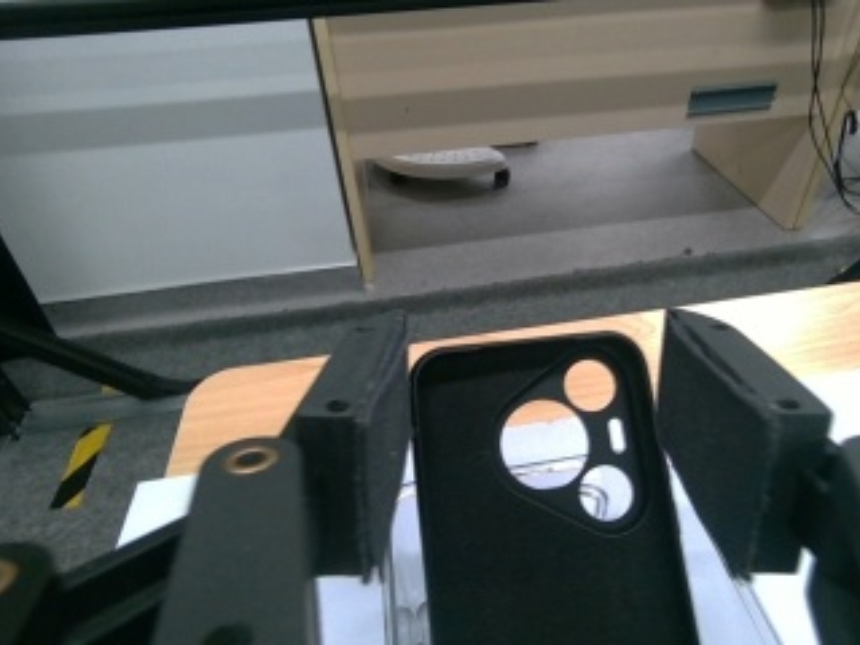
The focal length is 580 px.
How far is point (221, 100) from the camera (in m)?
1.140
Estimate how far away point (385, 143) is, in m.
1.290
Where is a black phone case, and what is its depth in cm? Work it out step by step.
Location: (544, 573)
Edges: (421, 509), (668, 485)
Size in the image = √((668 − 421)² + (509 − 485)²) = 248 px
Actual size ≈ 7.8 cm
Distance = focal length × actual size ÷ size in the image = 580 × 7.8 ÷ 248 = 18.2 cm
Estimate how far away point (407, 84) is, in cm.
121.7
